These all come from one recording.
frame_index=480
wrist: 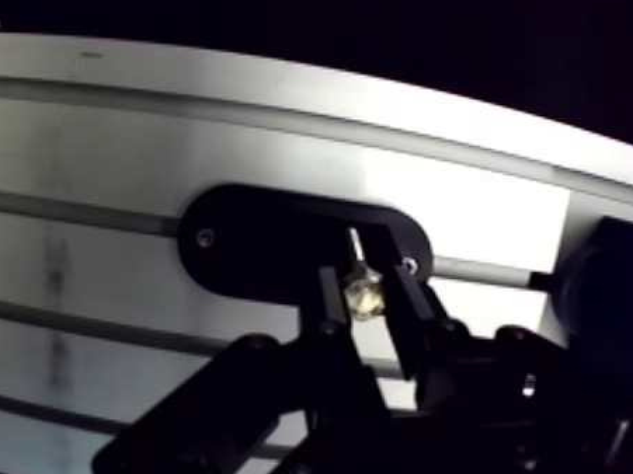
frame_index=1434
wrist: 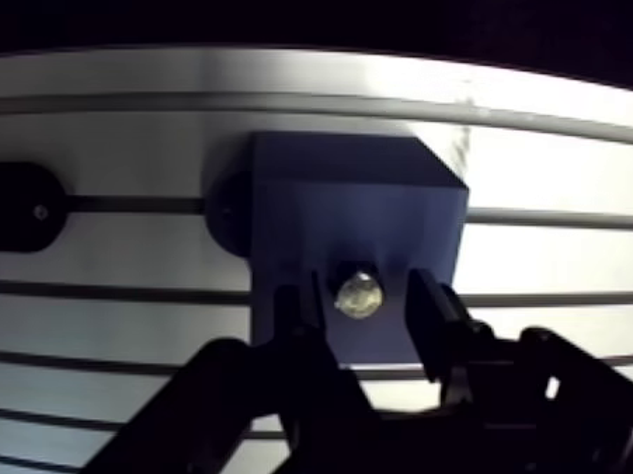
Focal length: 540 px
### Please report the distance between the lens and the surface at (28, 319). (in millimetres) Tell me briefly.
Close to 267 mm.

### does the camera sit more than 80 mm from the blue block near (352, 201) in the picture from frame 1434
Yes

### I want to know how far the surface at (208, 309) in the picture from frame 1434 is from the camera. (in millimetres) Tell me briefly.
It's about 273 mm away.

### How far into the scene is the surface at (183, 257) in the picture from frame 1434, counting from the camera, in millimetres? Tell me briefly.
Maybe 259 mm.

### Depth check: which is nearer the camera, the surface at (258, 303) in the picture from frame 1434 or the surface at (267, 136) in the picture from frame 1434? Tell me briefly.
That would be the surface at (258, 303) in the picture from frame 1434.

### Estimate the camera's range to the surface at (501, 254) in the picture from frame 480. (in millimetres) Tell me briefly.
Somewhere near 234 mm.

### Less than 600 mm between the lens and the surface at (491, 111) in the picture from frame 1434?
Yes

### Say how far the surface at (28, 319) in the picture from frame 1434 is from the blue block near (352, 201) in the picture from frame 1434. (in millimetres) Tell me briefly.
~203 mm

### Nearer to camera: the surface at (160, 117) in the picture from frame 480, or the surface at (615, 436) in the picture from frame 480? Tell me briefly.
The surface at (615, 436) in the picture from frame 480 is in front.

